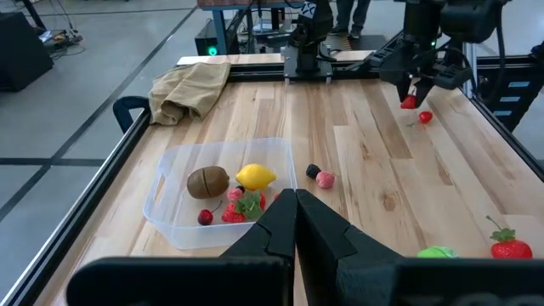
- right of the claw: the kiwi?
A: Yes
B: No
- B: No
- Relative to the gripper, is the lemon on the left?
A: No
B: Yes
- B: Yes
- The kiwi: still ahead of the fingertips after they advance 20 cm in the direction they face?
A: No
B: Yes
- B: Yes
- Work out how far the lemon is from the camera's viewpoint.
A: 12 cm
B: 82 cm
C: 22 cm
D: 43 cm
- D: 43 cm
